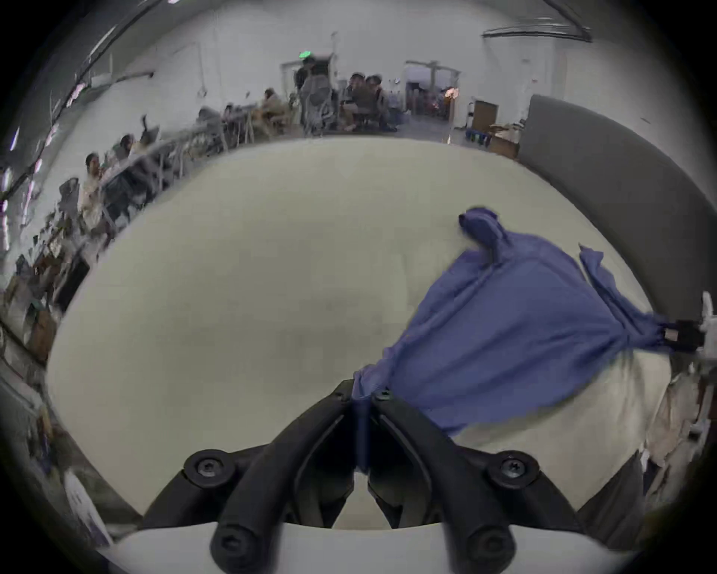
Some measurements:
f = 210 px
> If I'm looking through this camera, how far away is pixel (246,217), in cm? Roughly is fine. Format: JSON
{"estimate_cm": 41}
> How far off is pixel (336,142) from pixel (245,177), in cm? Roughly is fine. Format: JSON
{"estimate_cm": 48}
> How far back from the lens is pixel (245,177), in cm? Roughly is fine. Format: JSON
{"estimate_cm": 59}
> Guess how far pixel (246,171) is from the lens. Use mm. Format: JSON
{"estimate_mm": 633}
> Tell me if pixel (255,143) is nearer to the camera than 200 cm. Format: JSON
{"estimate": false}
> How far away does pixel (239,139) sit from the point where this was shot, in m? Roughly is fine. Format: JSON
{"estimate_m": 3.38}
